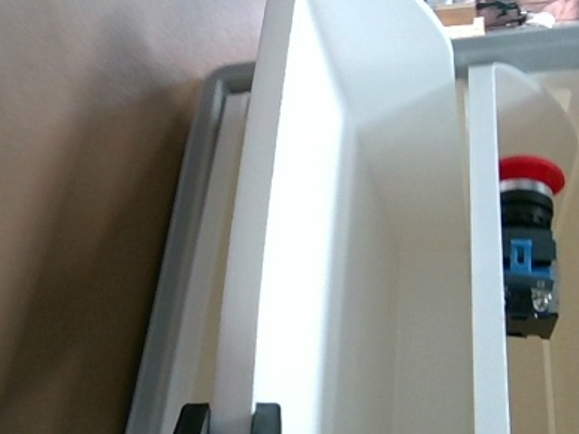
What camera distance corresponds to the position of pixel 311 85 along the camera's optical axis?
0.271 m

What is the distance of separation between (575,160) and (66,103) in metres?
0.261

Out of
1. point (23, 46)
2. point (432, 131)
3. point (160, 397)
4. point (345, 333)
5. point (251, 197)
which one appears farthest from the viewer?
point (432, 131)

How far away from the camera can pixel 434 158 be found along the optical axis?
0.318 metres

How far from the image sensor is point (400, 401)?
0.325m

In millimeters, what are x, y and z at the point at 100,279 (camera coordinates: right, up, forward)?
(-80, -26, 241)

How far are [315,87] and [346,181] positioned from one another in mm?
54

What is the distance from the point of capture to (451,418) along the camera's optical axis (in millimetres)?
311

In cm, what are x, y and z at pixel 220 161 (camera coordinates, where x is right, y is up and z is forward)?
(-3.7, 2.9, 30.5)

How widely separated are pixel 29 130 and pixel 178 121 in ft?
0.368

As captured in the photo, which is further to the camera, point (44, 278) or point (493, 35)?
point (493, 35)

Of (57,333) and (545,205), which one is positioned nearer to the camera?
(57,333)

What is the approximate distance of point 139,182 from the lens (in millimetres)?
270

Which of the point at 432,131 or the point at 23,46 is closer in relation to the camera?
the point at 23,46

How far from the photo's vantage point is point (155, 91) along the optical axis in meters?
0.282

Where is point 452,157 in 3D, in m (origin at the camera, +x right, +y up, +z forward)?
(0.087, 0.032, 0.314)

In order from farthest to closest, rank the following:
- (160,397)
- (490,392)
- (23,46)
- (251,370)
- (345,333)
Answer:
(345,333) → (160,397) → (490,392) → (23,46) → (251,370)

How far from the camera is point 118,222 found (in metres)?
0.254

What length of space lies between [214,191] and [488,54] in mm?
153

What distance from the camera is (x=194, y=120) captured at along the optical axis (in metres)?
0.317

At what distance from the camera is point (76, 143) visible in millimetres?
225

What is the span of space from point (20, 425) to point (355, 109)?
0.697 ft

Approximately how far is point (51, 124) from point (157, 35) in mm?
94
